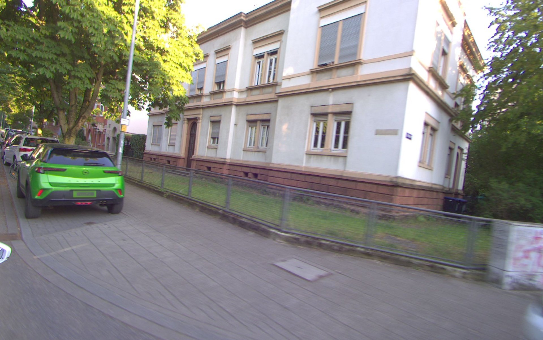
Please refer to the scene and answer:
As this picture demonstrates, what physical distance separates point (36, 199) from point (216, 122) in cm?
1344

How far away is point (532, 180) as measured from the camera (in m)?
11.3

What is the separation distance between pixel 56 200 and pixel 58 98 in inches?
313

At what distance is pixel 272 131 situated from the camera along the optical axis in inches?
578

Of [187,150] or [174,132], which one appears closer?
[187,150]

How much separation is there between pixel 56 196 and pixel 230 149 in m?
11.8

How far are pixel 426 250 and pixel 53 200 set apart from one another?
745 cm

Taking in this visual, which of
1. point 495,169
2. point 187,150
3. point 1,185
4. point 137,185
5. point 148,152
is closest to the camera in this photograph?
point 1,185

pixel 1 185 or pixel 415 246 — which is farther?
pixel 1 185

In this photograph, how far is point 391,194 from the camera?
9.46 m

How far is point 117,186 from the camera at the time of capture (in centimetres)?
638

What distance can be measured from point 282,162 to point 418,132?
229 inches

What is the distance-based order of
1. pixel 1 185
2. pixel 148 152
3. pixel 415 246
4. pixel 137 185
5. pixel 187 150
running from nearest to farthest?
pixel 415 246, pixel 1 185, pixel 137 185, pixel 187 150, pixel 148 152

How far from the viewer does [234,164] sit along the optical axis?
54.7ft

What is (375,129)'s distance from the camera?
1008cm

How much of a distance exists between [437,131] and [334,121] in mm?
4728

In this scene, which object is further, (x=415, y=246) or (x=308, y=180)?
(x=308, y=180)

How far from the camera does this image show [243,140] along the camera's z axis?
16370 millimetres

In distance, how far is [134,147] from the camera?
1093 inches

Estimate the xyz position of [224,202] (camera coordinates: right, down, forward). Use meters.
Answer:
(-1.49, 0.75, 8.60)

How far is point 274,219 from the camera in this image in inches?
278

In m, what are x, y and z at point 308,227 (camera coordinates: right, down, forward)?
(0.82, 1.10, 6.48)

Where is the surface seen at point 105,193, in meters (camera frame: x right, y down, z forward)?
(-3.71, 0.34, 6.18)
